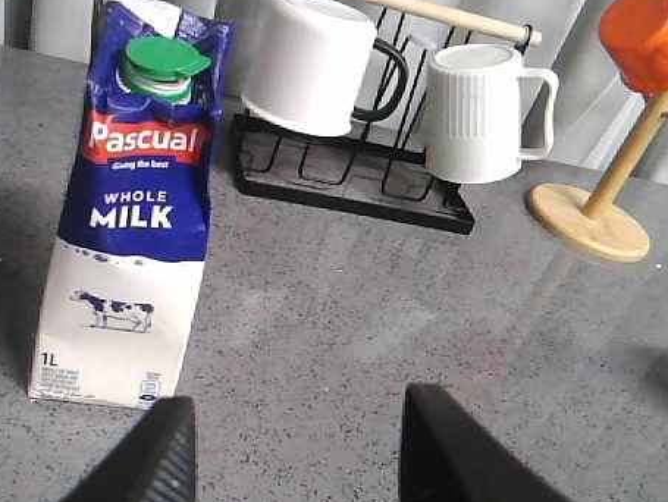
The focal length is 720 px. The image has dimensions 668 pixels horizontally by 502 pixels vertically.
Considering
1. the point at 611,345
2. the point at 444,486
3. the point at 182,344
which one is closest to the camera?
the point at 444,486

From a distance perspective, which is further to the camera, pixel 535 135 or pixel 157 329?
pixel 535 135

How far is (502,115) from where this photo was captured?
59.5 cm

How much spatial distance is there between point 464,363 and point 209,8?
448 mm

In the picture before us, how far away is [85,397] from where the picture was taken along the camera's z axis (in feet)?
1.220

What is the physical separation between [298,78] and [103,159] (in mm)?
278

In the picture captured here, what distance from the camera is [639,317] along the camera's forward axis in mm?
628

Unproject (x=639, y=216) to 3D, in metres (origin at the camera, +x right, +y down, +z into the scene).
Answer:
(0.340, -0.038, 0.815)

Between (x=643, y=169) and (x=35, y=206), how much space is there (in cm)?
74.0

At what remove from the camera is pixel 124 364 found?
0.364 metres

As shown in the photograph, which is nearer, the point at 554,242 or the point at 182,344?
the point at 182,344

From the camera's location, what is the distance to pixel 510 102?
1.947 feet

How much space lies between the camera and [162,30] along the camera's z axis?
1.049ft

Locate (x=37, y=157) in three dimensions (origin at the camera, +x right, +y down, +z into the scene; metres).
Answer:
(-0.230, -0.072, 0.557)

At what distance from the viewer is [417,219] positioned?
2.166ft

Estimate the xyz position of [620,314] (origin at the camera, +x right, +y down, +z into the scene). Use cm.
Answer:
(24.5, 5.5, 62.5)

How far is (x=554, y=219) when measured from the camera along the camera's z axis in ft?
2.408

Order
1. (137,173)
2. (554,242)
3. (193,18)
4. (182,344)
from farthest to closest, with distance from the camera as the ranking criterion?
1. (554,242)
2. (182,344)
3. (193,18)
4. (137,173)

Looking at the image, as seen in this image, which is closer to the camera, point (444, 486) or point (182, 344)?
point (444, 486)

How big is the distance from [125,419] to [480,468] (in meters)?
0.322

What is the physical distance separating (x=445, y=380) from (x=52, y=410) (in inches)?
9.92

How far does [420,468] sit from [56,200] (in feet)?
1.548

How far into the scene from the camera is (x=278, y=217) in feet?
1.962
